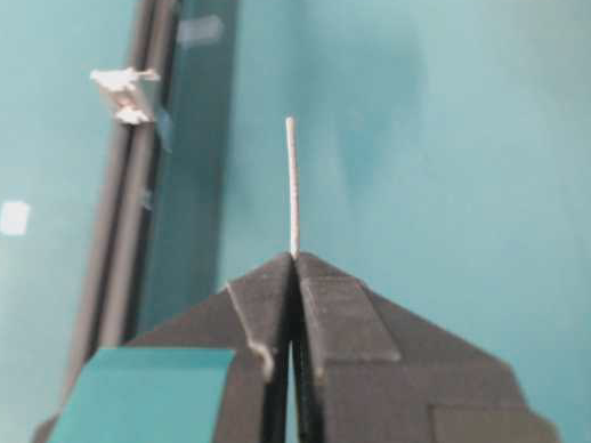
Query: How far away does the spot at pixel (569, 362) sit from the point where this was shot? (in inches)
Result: ~11.9 inches
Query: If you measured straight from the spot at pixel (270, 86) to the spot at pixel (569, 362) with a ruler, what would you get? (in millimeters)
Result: ~211 millimeters
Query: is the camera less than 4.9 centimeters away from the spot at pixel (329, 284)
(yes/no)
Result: No
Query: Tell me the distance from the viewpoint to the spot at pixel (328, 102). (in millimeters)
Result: ~397 millimeters
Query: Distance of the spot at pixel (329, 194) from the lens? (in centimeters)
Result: ~36.2 centimeters
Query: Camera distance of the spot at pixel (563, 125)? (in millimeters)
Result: ~374 millimeters
